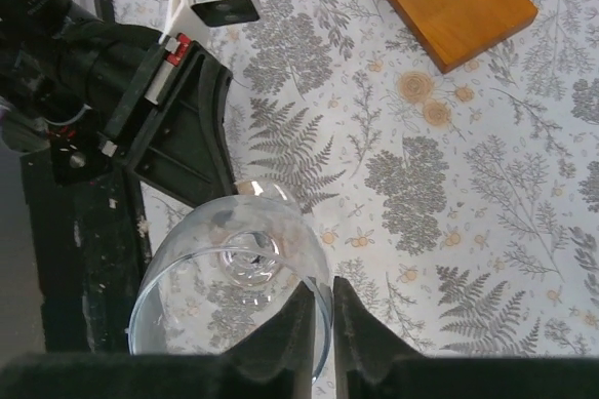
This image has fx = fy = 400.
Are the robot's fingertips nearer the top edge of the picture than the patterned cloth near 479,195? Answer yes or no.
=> no
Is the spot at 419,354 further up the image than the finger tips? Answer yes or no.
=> no
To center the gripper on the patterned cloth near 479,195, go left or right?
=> right
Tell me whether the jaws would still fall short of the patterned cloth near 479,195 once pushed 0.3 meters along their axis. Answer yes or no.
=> no
